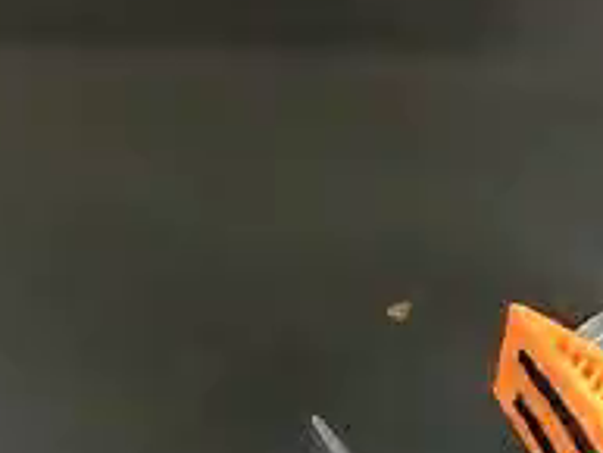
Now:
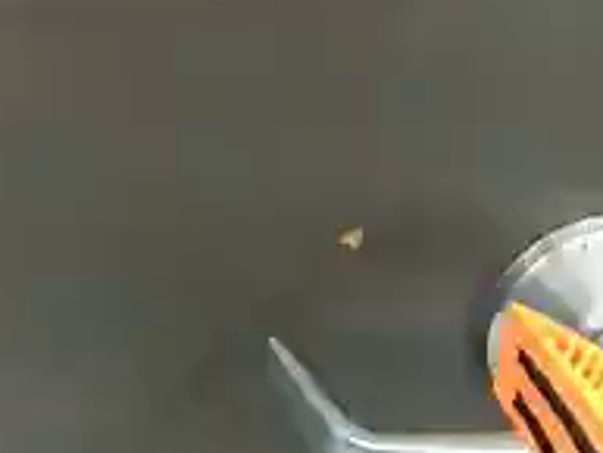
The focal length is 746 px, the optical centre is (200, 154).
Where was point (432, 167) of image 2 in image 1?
[486, 240]
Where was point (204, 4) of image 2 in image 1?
[251, 75]
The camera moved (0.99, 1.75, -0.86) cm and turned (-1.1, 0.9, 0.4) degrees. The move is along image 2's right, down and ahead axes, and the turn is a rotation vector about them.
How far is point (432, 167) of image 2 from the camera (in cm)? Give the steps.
Match in image 1: (486, 240)
Lens distortion: small
Without the rotation = (486, 240) rotated by (1.1, -0.9, -0.4) degrees = (473, 223)
Disparity in y = 223 − 167 = 56 px
Pixels from centre = 223 − 154 = 69 px
Depth = (focal length × move down − pixels from centre × move ahead) / disparity = (746 × 1.75 − 69 × (-0.86)) / 56 = (1305.5 − (-59.34)) / 56 = 1364.84 / 56 = 24.4 cm
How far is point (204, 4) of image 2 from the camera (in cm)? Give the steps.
Match in image 1: (251, 75)
Lens distortion: small
Without the rotation = (251, 75) rotated by (1.1, -0.9, -0.4) degrees = (239, 60)
Disparity in y = 60 − 4 = 56 px
Pixels from centre = 60 − 154 = -94 px
Depth = (focal length × move down − pixels from centre × move ahead) / disparity = (746 × 1.75 − (-94) × (-0.86)) / 56 = (1305.5 − 80.84) / 56 = 1224.66 / 56 = 21.9 cm
